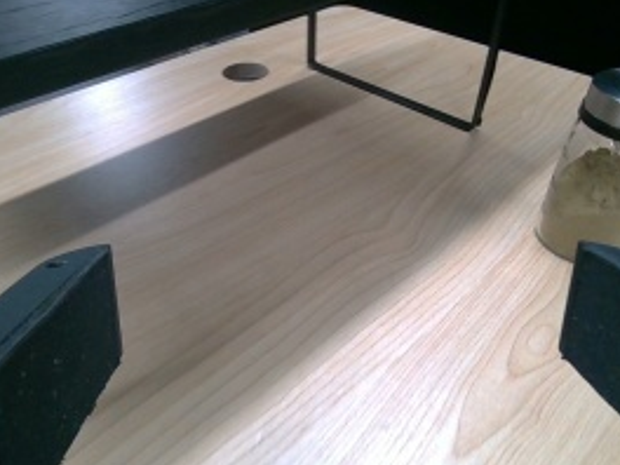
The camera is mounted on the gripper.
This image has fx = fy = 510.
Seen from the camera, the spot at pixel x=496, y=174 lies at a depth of 21.3 in.
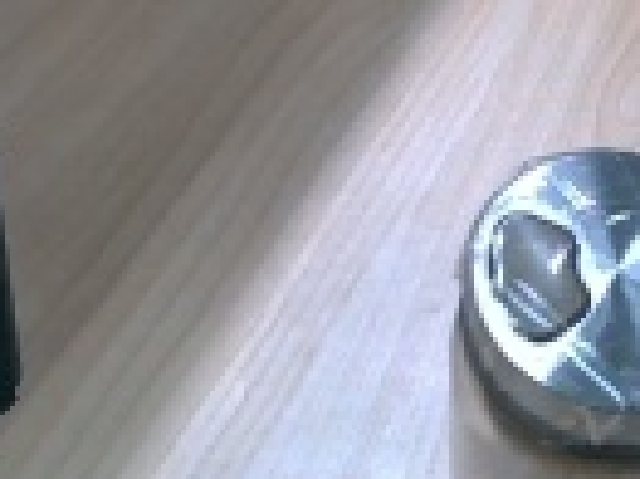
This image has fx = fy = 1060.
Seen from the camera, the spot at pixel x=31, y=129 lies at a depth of 19.2 in.
